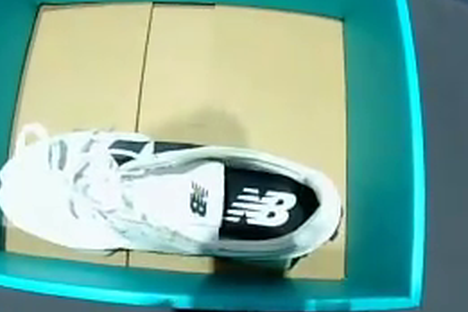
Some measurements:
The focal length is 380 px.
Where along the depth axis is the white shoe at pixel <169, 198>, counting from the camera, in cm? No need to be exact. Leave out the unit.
26
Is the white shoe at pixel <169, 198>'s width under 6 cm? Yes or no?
No.
